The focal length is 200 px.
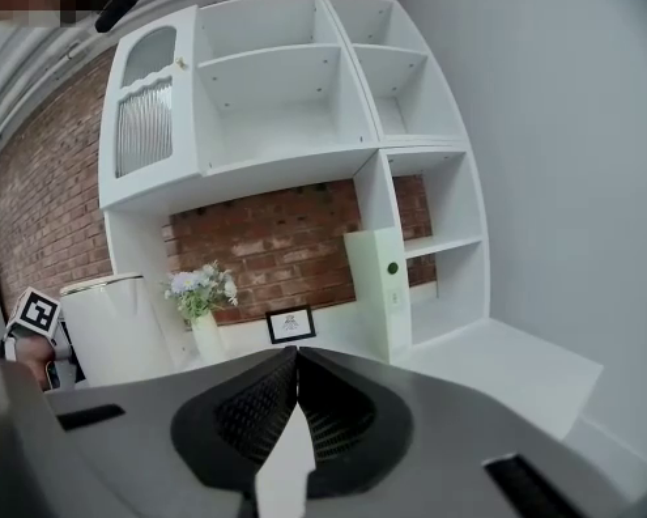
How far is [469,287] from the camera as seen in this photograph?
1.851 feet

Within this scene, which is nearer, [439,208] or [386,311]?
[386,311]

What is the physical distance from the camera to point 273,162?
392 millimetres

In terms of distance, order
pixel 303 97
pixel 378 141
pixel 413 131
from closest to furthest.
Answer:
pixel 378 141 → pixel 303 97 → pixel 413 131

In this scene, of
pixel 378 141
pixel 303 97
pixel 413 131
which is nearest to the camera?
pixel 378 141

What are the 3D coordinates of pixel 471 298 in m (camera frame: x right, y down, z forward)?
(0.472, 0.127, 0.562)

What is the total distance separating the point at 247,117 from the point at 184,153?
369 mm

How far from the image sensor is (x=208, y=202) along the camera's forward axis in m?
0.56

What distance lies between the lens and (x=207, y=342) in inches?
19.36

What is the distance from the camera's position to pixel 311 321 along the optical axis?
66.1 cm

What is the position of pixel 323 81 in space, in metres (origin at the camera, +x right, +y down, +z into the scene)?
(0.017, -0.575, 0.513)

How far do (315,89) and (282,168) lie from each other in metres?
0.38

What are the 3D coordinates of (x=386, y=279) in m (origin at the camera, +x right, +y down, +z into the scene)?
(0.141, 0.045, 0.438)

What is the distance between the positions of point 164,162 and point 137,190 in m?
0.09

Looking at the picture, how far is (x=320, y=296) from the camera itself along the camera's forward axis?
75.6 cm

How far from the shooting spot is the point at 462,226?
0.55m

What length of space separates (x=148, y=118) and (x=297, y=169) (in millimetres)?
408

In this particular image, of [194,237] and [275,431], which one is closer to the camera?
[275,431]

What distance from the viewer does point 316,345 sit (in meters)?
0.60

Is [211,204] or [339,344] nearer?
[339,344]

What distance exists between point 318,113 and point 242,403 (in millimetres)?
798

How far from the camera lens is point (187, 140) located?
324 millimetres

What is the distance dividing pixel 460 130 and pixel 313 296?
2.399 ft
